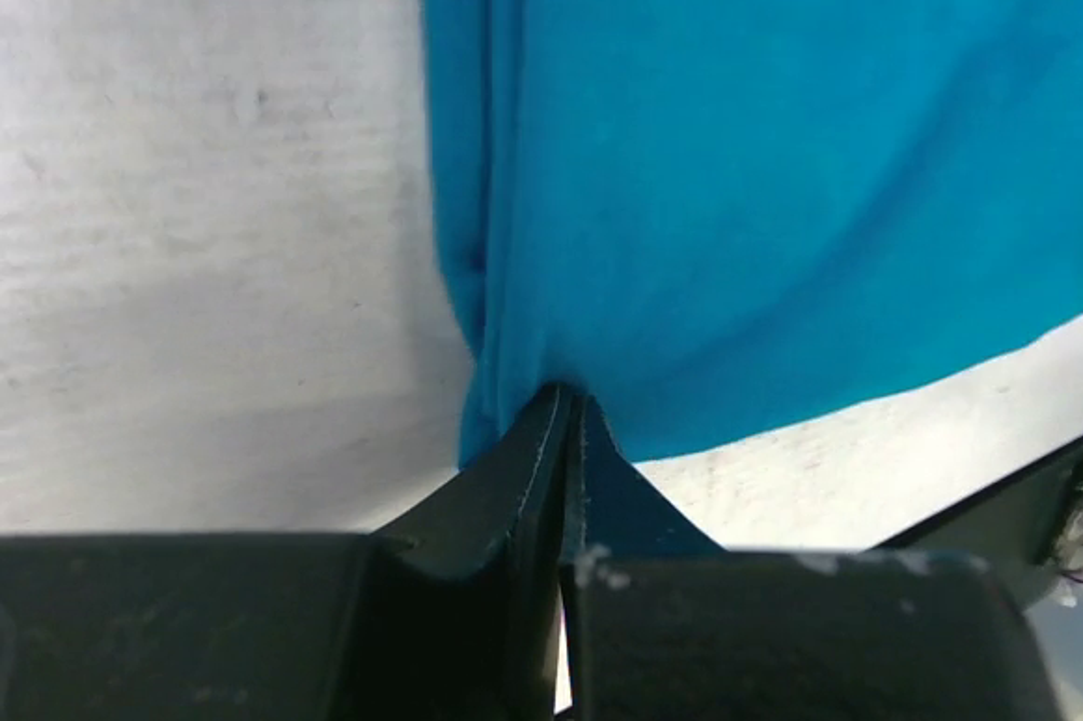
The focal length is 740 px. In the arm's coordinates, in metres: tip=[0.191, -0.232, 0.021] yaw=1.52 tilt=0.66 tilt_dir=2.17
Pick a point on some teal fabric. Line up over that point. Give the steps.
Teal fabric: pixel (780, 133)
Going straight down, the gripper lands at: (558, 401)
Offset right in the picture ≈ 0.050 m
Offset up in the picture ≈ 0.050 m
Picture right, in the arm's axes = (cos(yaw), sin(yaw)) = (cos(1.52), sin(1.52)) = (0.051, 0.999)
Picture up, in the arm's axes = (-sin(yaw), cos(yaw)) = (-0.999, 0.051)
Move = offset right × picture right + offset up × picture up = 0.050 × (0.051, 0.999) + 0.050 × (-0.999, 0.051) = (-0.047, 0.053) m
Goal = tip + move = (0.191, -0.232) + (-0.047, 0.053) = (0.144, -0.179) m
Distance to move = √((-0.047)² + 0.053²) = 0.071 m
Lined up to begin with (within 0.02 m)? 0.071 ≥ 0.02, so no
